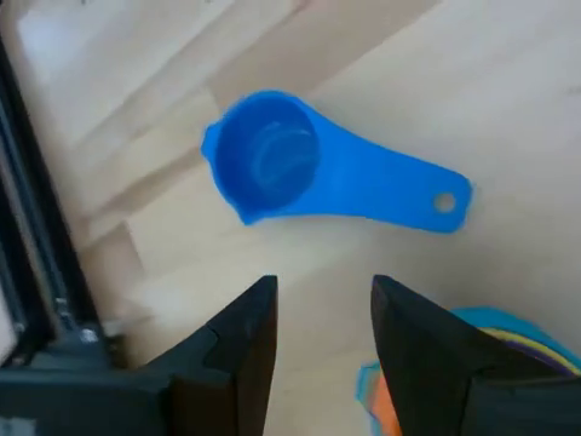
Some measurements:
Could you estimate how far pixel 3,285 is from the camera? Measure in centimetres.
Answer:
31.5
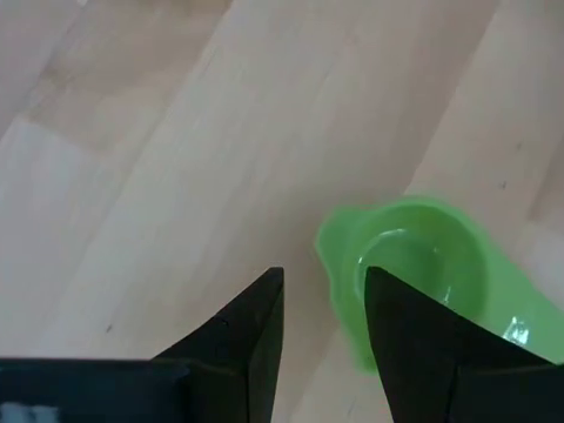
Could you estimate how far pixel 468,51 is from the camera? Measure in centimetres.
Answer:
15.2
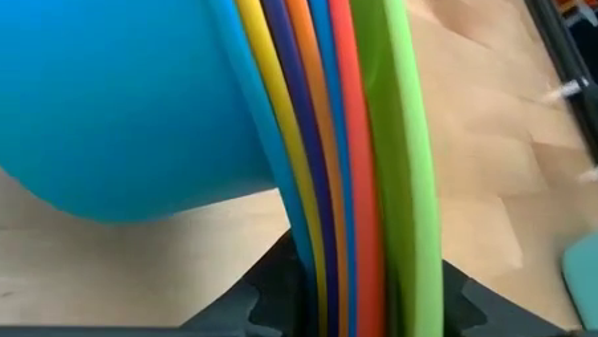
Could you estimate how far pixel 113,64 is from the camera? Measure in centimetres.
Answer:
7.2
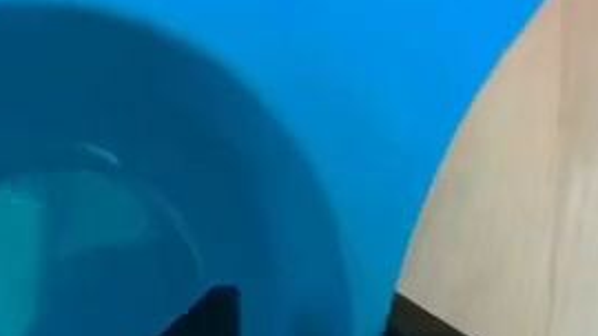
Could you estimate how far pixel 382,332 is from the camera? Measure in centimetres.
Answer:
9.2
